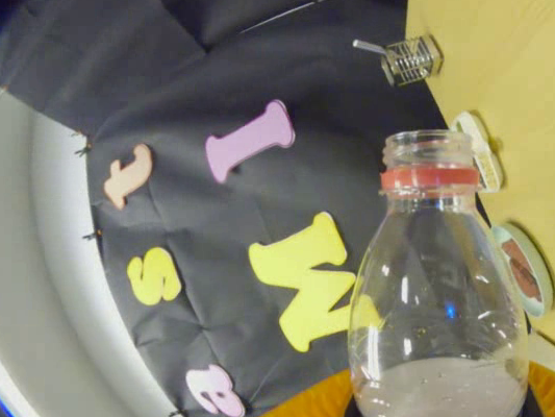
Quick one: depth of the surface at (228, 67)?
Approximately 97.0 cm
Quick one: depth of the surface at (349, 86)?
Approximately 81.7 cm
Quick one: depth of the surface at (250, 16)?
Approximately 91.1 cm
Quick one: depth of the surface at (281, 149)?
Approximately 87.5 cm
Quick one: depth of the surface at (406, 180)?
Approximately 9.3 cm
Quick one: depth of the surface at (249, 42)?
Approximately 95.2 cm
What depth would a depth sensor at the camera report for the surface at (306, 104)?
Approximately 85.7 cm
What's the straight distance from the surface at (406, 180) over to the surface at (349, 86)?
Approximately 81.6 cm
